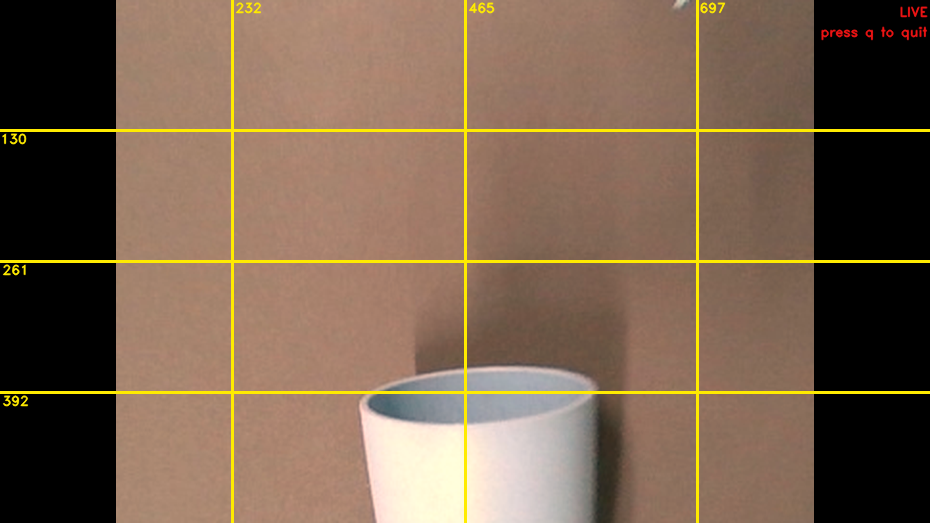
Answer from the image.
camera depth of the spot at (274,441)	295 mm
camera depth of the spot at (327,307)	295 mm
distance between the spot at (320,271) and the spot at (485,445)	117 mm
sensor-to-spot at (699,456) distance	277 mm
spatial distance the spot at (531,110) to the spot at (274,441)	165 mm
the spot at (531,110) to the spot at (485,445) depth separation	80 mm
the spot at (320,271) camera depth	296 mm
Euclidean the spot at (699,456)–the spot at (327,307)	156 mm
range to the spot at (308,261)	297 mm
